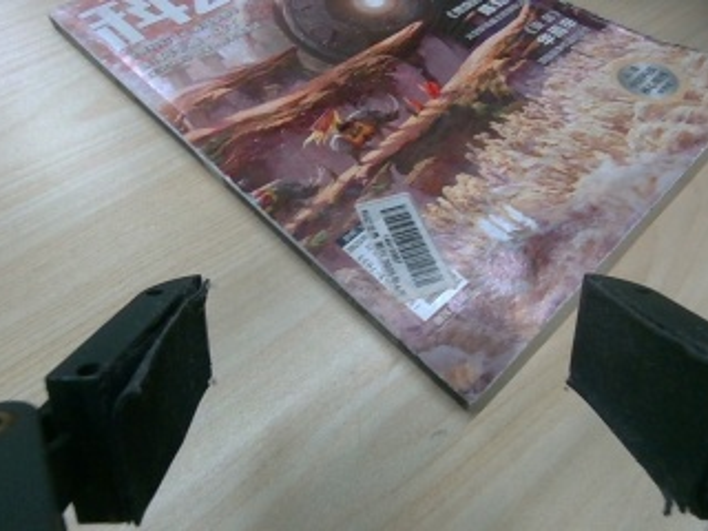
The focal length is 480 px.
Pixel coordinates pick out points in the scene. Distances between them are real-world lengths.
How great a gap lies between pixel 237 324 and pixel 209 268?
2.4cm

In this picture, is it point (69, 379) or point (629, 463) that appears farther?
point (629, 463)

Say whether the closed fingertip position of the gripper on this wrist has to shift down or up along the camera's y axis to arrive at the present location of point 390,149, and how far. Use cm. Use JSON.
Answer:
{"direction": "up", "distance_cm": 5.1}

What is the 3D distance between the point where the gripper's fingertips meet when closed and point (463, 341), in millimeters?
39

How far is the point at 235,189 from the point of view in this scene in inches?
6.91

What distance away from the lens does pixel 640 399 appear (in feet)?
0.24

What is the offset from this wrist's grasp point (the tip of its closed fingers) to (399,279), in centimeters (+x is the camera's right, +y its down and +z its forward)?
(0.5, -0.3, 4.1)

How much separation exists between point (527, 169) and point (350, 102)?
75 mm

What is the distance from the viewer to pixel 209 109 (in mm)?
195

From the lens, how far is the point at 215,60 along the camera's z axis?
21.4 centimetres

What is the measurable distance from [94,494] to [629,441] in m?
0.08

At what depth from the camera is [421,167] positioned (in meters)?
0.18

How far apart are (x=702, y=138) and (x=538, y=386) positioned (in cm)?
12.5

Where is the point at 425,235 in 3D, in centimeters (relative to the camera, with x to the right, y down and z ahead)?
(2.4, -1.0, 16.2)

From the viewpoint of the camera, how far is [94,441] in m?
0.06

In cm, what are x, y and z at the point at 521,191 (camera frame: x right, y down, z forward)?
(5.9, -2.6, 16.9)

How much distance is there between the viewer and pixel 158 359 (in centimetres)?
7.2

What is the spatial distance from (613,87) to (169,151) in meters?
0.18

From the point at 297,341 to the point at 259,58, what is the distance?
0.445 ft

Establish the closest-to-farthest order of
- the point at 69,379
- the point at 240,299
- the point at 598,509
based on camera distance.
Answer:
the point at 69,379 < the point at 598,509 < the point at 240,299

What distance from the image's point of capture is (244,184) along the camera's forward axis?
0.569ft

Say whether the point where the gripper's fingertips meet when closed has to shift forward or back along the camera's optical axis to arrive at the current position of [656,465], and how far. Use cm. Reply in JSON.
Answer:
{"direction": "back", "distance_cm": 4.2}

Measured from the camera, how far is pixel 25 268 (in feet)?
0.52

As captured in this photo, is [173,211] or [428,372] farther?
[173,211]

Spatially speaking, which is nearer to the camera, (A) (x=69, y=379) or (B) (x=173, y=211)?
(A) (x=69, y=379)

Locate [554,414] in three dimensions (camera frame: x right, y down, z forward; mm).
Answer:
(56, 41, 133)

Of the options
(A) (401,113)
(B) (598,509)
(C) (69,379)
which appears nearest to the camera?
(C) (69,379)
